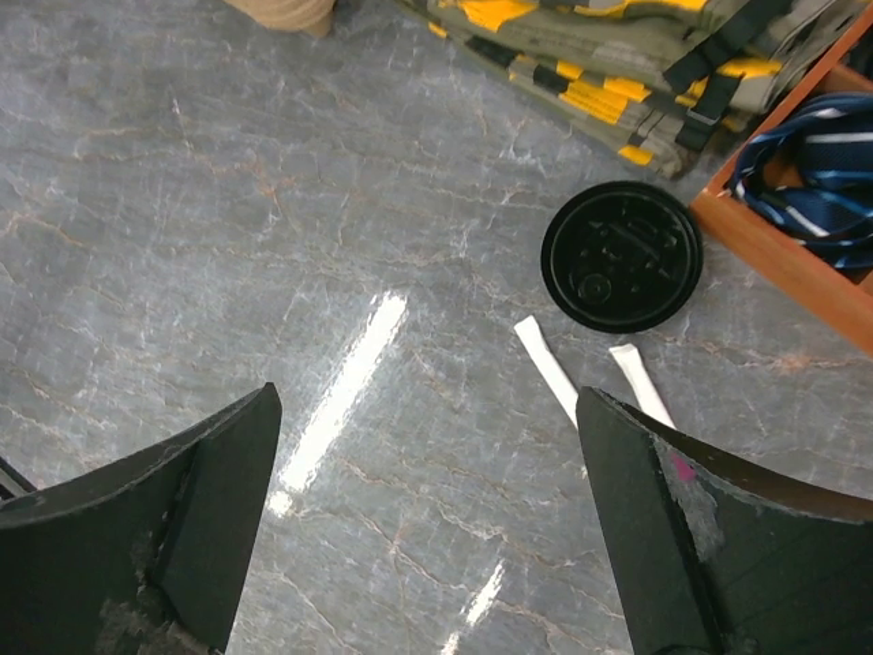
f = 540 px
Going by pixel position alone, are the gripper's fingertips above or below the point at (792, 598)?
Above.

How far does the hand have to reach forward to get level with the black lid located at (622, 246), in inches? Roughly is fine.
7 in.

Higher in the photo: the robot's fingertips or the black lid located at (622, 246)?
The black lid located at (622, 246).

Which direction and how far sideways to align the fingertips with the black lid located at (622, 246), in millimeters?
119 mm to the right.

